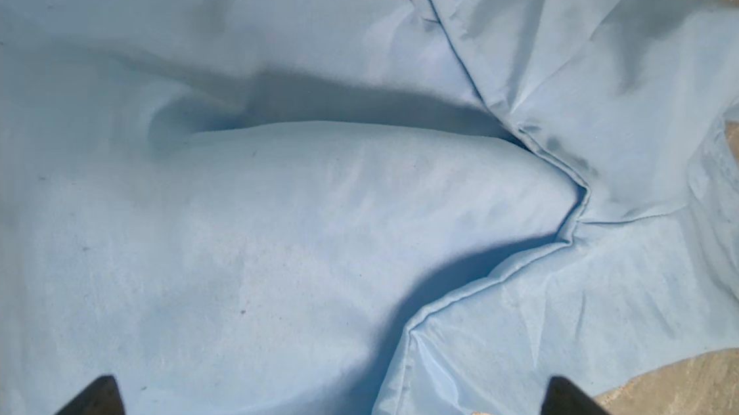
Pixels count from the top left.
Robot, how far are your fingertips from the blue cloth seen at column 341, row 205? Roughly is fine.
5 inches
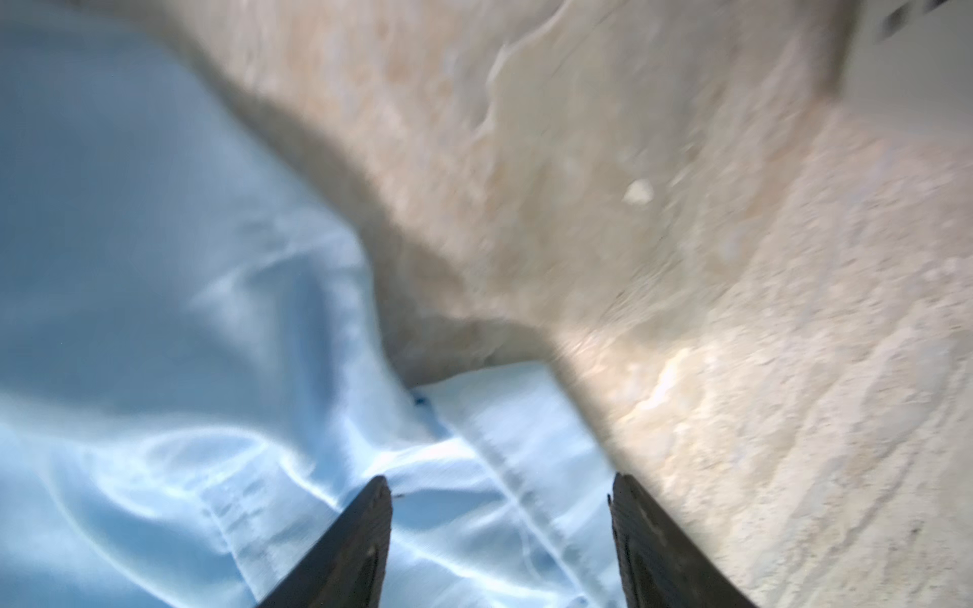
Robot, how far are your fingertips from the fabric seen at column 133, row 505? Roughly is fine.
5 inches
